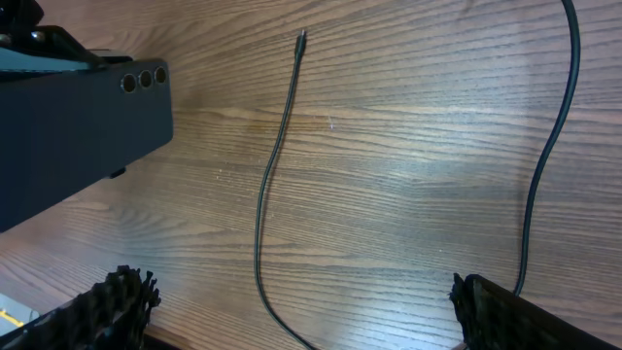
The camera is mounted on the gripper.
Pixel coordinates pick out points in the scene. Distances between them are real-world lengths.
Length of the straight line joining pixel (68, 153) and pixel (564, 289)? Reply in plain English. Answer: It comes to 396 mm.
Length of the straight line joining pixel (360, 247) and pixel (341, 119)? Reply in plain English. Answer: It comes to 143 mm.
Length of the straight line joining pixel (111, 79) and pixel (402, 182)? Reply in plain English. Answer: It comes to 267 mm.
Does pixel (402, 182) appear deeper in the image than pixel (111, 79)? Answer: yes
